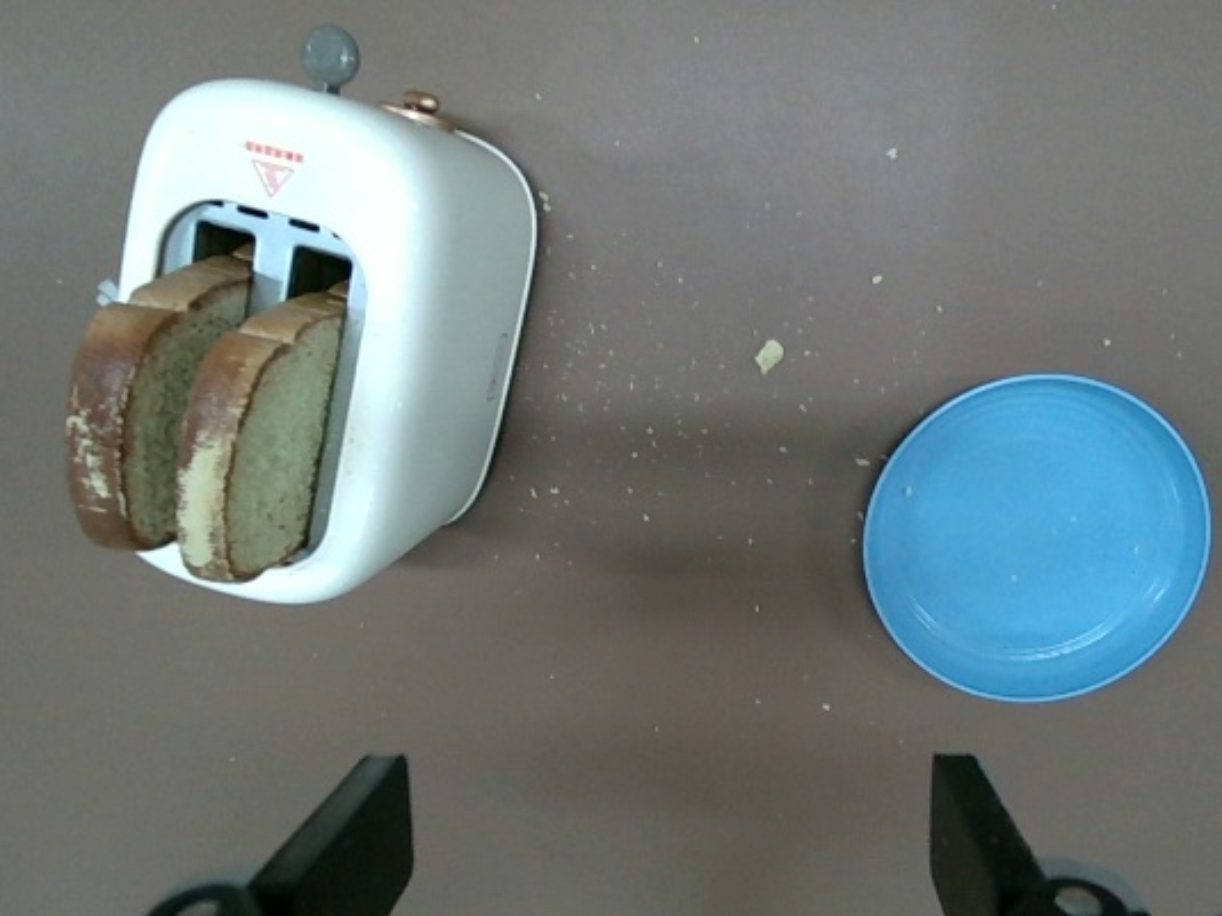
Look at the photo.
Which way along the image's horizontal axis does the toaster need to go to meet the blue plate at pixel (1038, 515)? Reply with left or right.
right

Tell me whether the toaster has to head closer to the camera or farther from the camera to reach the blue plate at pixel (1038, 515).
farther

I need to know whether the blue plate at pixel (1038, 515) is too wide for fingers that open to 290mm. Is it? True or false?
false

